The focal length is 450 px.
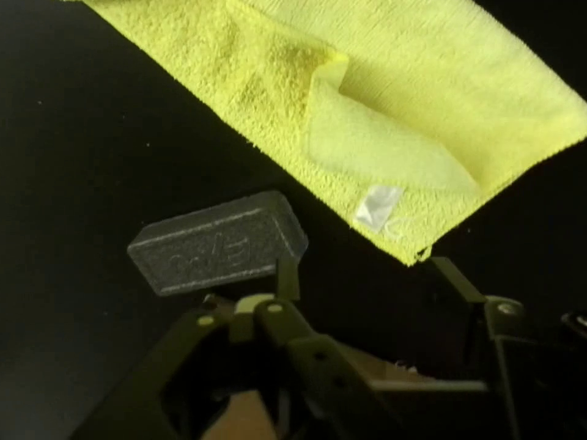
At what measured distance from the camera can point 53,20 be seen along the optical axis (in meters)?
0.286

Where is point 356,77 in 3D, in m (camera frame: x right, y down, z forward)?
(0.035, -0.078, 0.247)

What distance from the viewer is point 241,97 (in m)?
0.280

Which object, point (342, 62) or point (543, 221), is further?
point (543, 221)

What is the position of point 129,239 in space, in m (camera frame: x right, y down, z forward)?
(-0.136, 0.016, 0.369)

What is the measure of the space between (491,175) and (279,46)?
0.453 feet

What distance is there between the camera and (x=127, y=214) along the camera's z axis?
14.00 inches

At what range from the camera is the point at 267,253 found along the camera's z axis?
0.997 ft

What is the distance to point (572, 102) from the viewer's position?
0.222 metres

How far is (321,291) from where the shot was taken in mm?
343

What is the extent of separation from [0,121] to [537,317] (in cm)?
41.5

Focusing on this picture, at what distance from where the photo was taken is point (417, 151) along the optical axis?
0.804 feet

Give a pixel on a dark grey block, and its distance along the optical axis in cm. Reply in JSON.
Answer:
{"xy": [218, 247], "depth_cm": 31.4}

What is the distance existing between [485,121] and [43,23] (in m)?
0.279

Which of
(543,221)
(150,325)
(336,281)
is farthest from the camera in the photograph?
(150,325)

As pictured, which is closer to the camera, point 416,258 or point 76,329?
point 416,258

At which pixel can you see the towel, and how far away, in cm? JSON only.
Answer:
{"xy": [438, 104], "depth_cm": 24.4}

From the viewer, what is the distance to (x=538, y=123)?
23.2 cm

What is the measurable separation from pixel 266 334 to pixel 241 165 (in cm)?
20.6
